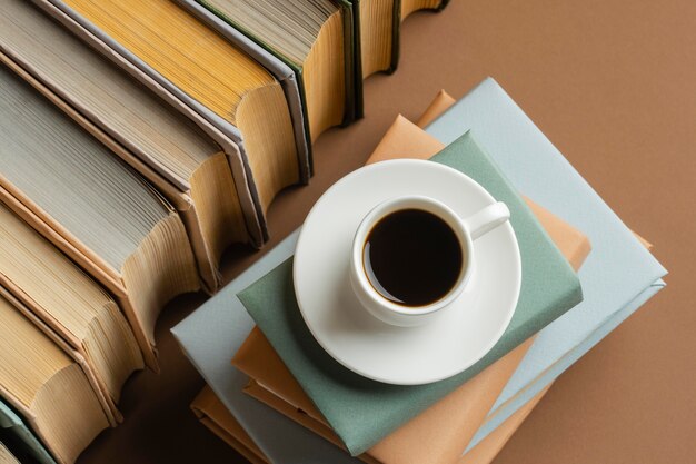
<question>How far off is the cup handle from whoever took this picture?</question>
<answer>The depth of the cup handle is 712 millimeters.</answer>
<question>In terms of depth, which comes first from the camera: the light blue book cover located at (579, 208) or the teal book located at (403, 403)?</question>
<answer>Of the teal book located at (403, 403) and the light blue book cover located at (579, 208), the one nearer the lens is the teal book.</answer>
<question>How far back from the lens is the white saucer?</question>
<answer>The estimated depth of the white saucer from the camera is 740 millimeters.</answer>
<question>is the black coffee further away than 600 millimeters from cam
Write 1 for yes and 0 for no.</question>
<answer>1</answer>
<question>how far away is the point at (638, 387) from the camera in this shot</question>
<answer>Relative to the camera, the point at (638, 387) sits at a depth of 939 millimeters.</answer>
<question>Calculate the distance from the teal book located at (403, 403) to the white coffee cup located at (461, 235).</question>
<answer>The real-world distance between the teal book located at (403, 403) and the white coffee cup located at (461, 235) is approximately 101 millimeters.</answer>
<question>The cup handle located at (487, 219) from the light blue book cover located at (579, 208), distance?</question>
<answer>The distance from the cup handle located at (487, 219) to the light blue book cover located at (579, 208) is 179 millimeters.</answer>
